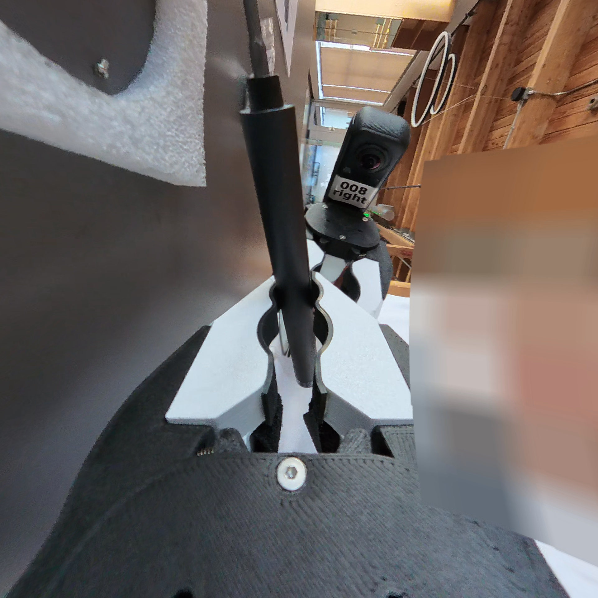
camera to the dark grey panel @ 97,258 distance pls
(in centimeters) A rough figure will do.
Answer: ~8 cm
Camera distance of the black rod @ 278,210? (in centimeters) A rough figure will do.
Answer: ~9 cm
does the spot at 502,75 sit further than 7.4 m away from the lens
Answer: No
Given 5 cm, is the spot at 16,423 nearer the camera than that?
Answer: No
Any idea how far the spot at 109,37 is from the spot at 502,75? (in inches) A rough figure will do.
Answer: ~217 in
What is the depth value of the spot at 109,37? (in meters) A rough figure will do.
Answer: ~0.07 m
